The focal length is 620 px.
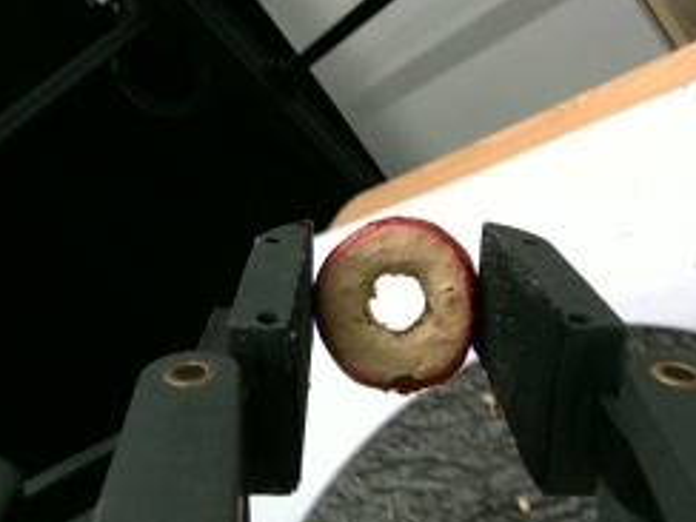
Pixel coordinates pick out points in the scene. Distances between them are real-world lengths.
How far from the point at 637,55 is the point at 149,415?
1.54 metres

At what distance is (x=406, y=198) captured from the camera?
0.55 m

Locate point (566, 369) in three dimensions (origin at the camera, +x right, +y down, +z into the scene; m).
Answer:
(0.026, 0.013, 0.075)

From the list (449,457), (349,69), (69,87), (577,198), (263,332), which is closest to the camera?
(263,332)

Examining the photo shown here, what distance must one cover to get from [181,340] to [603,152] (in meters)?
1.18

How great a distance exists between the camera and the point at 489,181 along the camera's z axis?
0.44 metres

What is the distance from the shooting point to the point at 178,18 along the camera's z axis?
1.41 meters

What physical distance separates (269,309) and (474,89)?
1615mm

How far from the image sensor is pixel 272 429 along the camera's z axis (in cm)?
7.8

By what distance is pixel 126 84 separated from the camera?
1.38 metres

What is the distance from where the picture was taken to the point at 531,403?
83 mm

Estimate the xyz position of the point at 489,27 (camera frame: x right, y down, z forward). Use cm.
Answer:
(34.0, -56.3, 147.3)

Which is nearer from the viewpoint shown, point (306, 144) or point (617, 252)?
point (617, 252)

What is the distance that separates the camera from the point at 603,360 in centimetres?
7.4

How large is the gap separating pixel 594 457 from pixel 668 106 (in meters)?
0.32

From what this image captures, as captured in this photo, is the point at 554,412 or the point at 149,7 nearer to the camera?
the point at 554,412

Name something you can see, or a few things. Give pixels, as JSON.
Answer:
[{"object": "cored red fruit ring", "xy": [357, 323]}]

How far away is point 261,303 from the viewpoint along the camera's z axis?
0.08m
